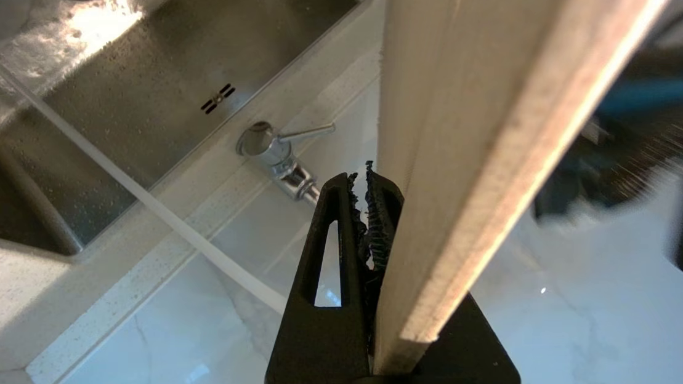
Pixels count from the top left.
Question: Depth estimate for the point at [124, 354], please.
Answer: The point at [124, 354] sits about 50.2cm away.

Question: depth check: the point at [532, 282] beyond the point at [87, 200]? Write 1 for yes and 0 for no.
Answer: 1

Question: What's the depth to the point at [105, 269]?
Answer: Somewhere near 48.0cm.

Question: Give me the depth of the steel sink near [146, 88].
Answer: Close to 50.7cm.

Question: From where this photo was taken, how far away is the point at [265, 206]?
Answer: Depth: 56.5cm.

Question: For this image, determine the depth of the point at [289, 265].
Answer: I'd estimate 54.2cm.

